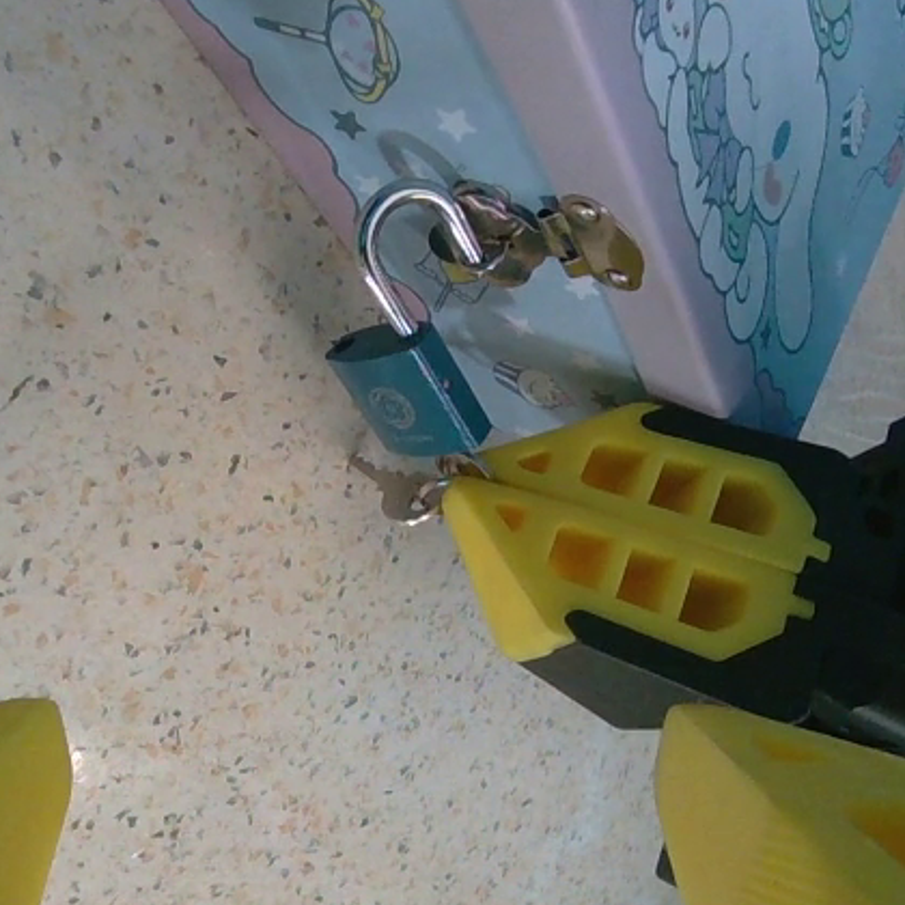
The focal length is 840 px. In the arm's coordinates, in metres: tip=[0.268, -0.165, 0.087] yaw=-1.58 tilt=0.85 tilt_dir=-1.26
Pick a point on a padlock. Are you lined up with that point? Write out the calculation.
Padlock: at (408, 395)
Going straight down, the gripper lands at: (36, 561)
Gap right in the image ≈ 0.053 m
Gap up in the image ≈ 0.027 m
Image right, in the arm's axes = (cos(yaw), sin(yaw)) = (cos(-1.58), sin(-1.58)) = (-0.009, -1.000)
Image up, in the arm's axes = (-sin(yaw), cos(yaw)) = (1.000, -0.009)
Move = gap right × image right + gap up × image up = 0.053 × (-0.009, -1.000) + 0.027 × (1.000, -0.009) = (0.027, -0.053) m
Goal = tip + move = (0.268, -0.165) + (0.027, -0.053) = (0.295, -0.218) m
Length of the move = √(0.027² + (-0.053)²) = 0.059 m
Lined up (within 0.02 m)? 0.059 ≥ 0.02, so no
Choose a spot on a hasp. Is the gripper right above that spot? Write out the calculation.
Hasp: at (576, 240)
Going straight down, the gripper lands at: (36, 561)
Gap right in the image ≈ 0.066 m
Gap up in the image ≈ 0.055 m
Image right, in the arm's axes = (cos(yaw), sin(yaw)) = (cos(-1.58), sin(-1.58)) = (-0.009, -1.000)
Image up, in the arm's axes = (-sin(yaw), cos(yaw)) = (1.000, -0.009)
Move = gap right × image right + gap up × image up = 0.066 × (-0.009, -1.000) + 0.055 × (1.000, -0.009) = (0.054, -0.066) m
Goal = tip + move = (0.268, -0.165) + (0.054, -0.066) = (0.322, -0.231) m
Length of the move = √(0.054² + (-0.066)²) = 0.085 m
Lined up (within 0.02 m)? 0.085 ≥ 0.02, so no
